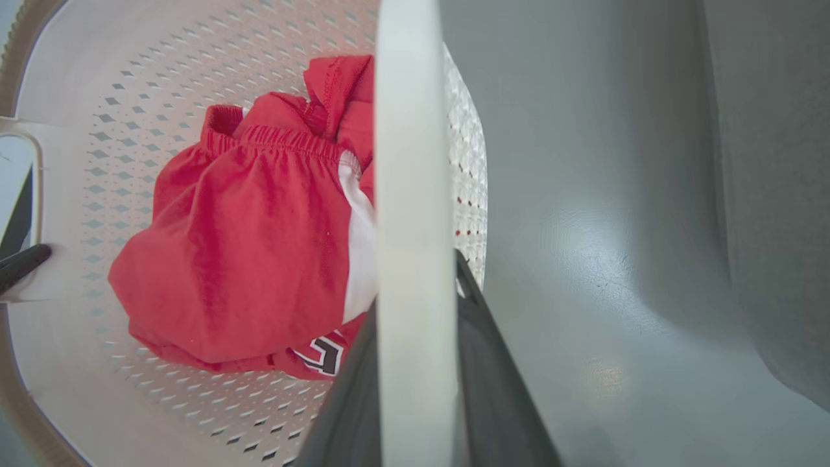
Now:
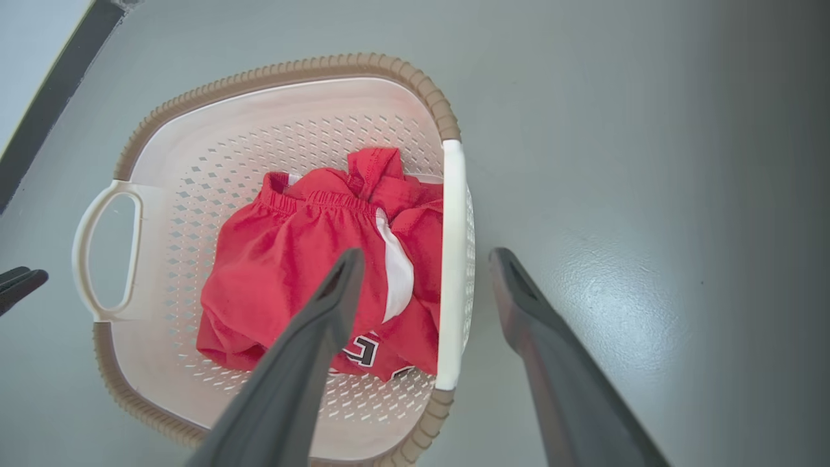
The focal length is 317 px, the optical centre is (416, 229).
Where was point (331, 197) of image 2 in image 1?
[272, 134]
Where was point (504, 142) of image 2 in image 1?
[541, 55]
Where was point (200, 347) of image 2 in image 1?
[132, 333]
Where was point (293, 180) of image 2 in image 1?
[245, 116]
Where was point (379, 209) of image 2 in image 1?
[346, 152]
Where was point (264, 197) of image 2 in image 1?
[202, 138]
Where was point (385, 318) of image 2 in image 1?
[346, 317]
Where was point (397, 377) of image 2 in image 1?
hidden
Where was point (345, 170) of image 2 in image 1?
[304, 95]
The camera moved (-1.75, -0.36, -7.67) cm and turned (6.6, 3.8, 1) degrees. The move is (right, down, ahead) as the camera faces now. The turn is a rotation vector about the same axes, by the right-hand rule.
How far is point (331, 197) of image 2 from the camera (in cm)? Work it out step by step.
Match in image 1: (272, 134)
Lens distortion: small
With the camera's turn undone = (272, 134) rotated by (-6.6, -3.8, -1) degrees = (249, 173)
Disparity in x = 249 − 331 = -82 px
Pixels from centre = 249 − 416 = -167 px
Depth = (focal length × move right − pixels from centre × move ahead) / disparity = (317 × (-1.75) − (-167) × (-7.67)) / (-82) = (-554.75 − 1280.89) / (-82) = -1835.64 / (-82) = 22.4 cm
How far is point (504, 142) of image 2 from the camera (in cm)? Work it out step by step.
Match in image 1: (541, 55)
Lens distortion: small
With the camera's turn undone = (541, 55) rotated by (-6.6, -3.8, -1) degrees = (509, 101)
Disparity in y = 101 − 142 = -41 px
Pixels from centre = 101 − 229 = -128 px
Depth = (focal length × move down − pixels from centre × move ahead) / disparity = (317 × (-0.36) − (-128) × (-7.67)) / (-41) = (-114.12 − 981.76) / (-41) = -1095.88 / (-41) = 26.7 cm
